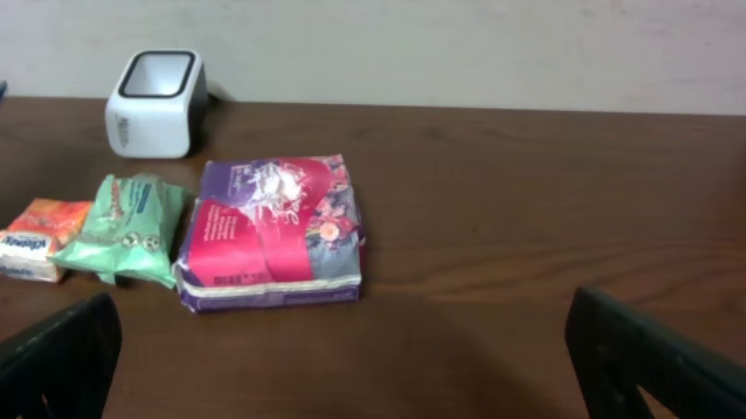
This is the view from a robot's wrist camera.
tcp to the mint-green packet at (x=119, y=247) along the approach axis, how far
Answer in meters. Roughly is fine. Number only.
0.19
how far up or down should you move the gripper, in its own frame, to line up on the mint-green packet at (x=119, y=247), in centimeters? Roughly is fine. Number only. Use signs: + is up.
-11
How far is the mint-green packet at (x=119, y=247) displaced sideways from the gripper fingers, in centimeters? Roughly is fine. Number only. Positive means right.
-15
